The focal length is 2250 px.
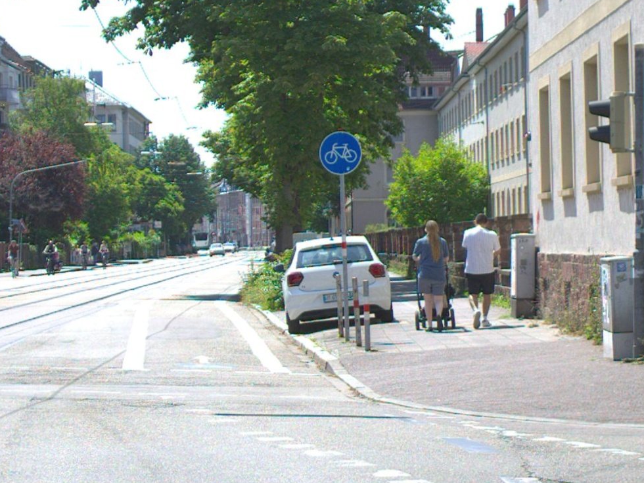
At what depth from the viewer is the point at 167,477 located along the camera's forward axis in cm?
1410

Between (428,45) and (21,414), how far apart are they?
4427 cm

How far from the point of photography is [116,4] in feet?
200

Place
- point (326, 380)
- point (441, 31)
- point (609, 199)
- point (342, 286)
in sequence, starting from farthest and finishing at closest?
point (441, 31), point (342, 286), point (609, 199), point (326, 380)

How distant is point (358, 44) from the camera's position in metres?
50.6

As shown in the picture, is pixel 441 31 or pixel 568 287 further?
pixel 441 31

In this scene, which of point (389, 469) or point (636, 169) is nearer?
point (389, 469)

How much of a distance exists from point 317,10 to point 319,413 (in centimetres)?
3259

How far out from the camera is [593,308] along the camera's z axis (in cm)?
2939

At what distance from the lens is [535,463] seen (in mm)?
15221

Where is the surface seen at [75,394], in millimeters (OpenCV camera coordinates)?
(-2421, 1490, 22038)

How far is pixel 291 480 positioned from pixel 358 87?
38.3 m

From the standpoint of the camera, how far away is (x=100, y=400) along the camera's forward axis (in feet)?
69.9

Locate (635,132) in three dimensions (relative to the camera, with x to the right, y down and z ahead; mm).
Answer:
(3238, -1118, 23349)

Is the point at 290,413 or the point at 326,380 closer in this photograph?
the point at 290,413

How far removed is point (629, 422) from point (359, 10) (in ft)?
107

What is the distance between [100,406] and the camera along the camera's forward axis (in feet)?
66.9

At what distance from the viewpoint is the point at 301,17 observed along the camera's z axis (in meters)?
51.7

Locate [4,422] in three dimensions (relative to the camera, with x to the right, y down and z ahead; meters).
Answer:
(-2.63, 1.49, 18.61)

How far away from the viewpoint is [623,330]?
87.0 ft

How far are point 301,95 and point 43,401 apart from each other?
3223cm

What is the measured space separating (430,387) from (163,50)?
44068 millimetres

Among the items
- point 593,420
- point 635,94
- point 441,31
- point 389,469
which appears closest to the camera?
point 389,469
